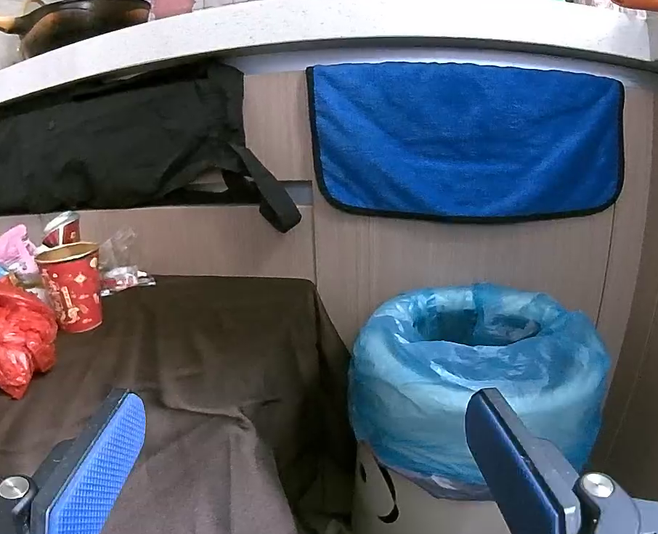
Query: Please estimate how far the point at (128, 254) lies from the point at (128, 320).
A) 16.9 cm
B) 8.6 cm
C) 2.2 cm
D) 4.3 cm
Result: A
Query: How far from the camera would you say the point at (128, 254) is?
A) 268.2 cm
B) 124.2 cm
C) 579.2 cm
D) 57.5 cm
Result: D
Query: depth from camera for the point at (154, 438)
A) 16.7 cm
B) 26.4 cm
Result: B
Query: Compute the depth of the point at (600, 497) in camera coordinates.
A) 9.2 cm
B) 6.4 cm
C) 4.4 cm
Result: B
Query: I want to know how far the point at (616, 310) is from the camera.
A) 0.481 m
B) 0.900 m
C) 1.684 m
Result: A
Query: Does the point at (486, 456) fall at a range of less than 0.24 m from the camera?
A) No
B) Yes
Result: B
